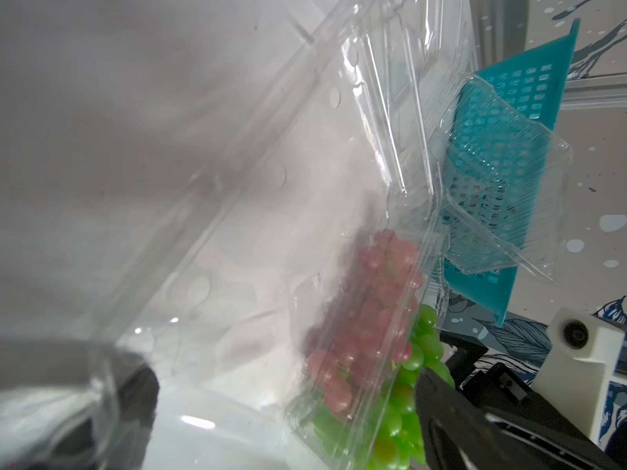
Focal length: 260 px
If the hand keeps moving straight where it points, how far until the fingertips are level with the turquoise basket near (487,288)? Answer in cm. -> 20 cm
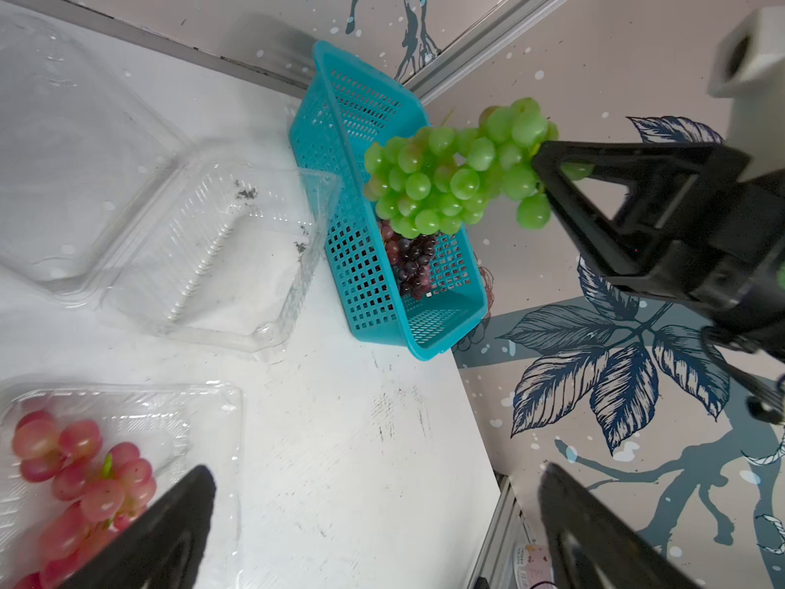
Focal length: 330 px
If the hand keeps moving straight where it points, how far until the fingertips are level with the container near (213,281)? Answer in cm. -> 22 cm
